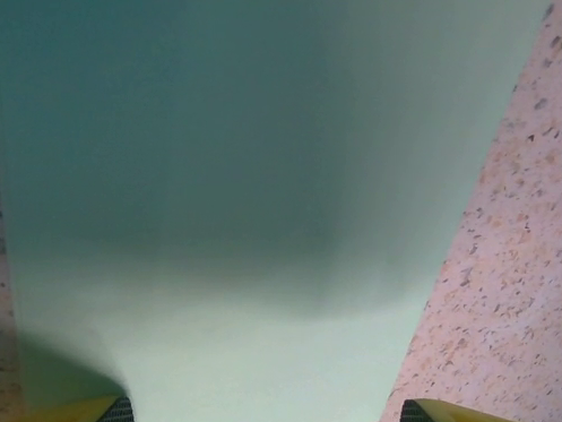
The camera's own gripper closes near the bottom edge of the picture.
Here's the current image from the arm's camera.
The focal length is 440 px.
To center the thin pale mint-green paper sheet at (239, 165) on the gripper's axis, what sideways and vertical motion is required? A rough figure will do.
left by 0.00 metres / up by 0.05 metres
